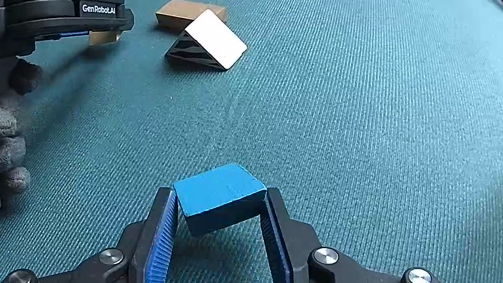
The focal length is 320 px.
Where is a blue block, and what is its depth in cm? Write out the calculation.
Location: (215, 199)
Endpoints: (182, 211), (261, 182)
Size in the image = sqrt((261 - 182)^2 + (211 - 182)^2) = 84 px
Physical size: about 3.1 cm
Depth = focal length * physical size / size in the image = 320 * 3.1 / 84 = 11.8 cm
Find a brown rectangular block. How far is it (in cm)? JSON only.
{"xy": [178, 14], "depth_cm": 25.9}
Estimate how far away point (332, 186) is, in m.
0.145
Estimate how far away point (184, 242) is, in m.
0.138
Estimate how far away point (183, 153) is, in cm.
17.4
